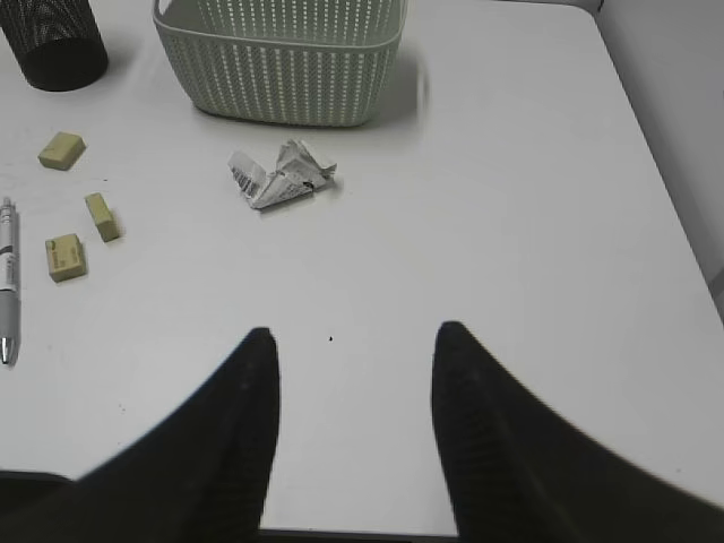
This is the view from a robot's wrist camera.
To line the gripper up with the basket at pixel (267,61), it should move 2.6 inches left and 1.0 inches up.
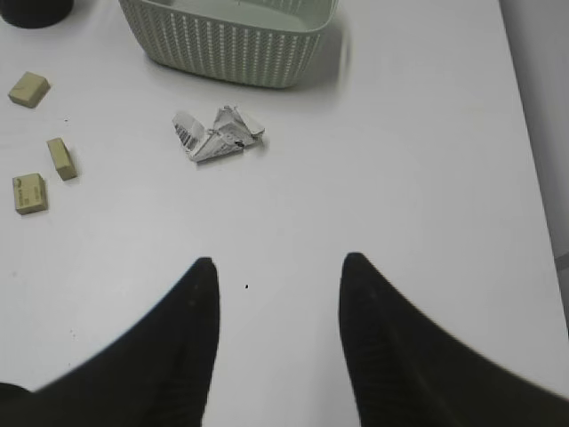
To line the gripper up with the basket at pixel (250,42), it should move 0.9 inches left and 1.4 inches up.
